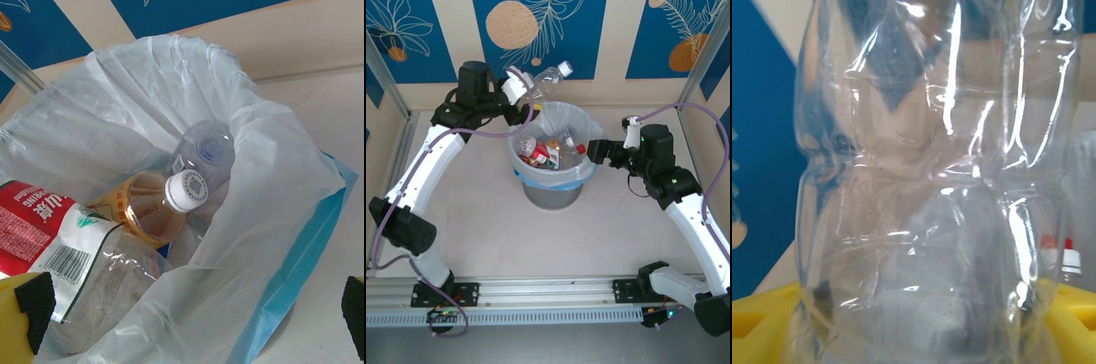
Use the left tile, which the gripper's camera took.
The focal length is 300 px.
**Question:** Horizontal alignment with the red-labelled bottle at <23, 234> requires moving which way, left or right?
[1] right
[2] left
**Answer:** [2]

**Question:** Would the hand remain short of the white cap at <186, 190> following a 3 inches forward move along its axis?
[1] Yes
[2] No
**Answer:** [1]

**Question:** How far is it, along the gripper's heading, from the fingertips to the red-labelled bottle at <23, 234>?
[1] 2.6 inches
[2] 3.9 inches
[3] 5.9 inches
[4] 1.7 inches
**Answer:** [2]

